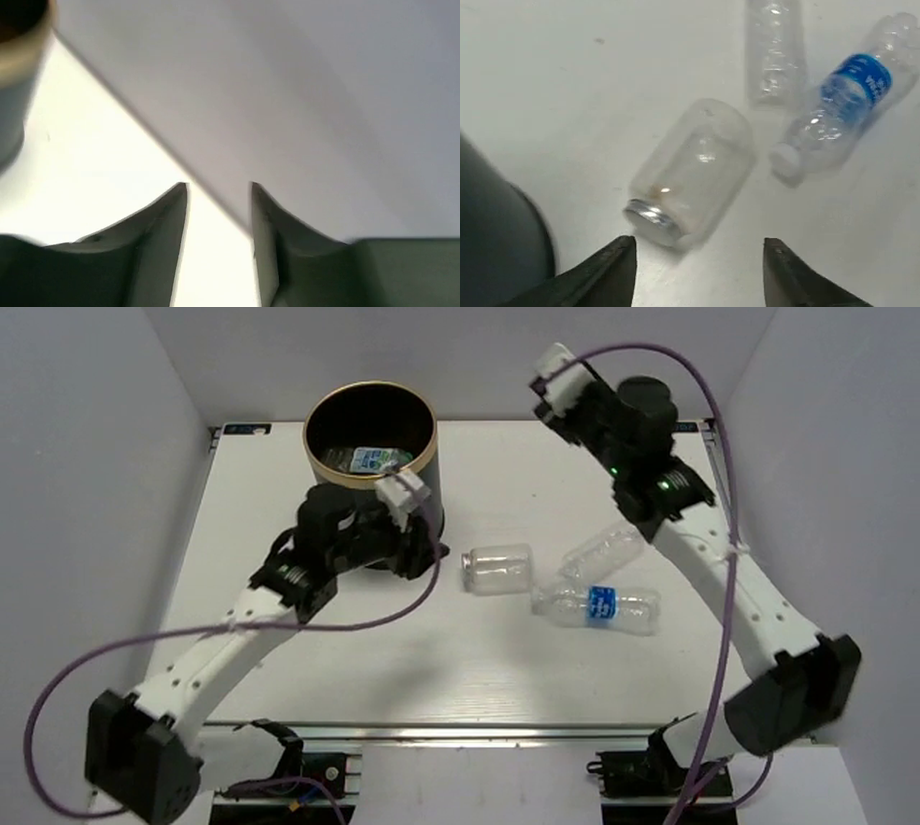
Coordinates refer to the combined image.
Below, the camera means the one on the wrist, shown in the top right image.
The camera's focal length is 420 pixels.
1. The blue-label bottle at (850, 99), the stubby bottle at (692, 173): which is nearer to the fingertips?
The stubby bottle
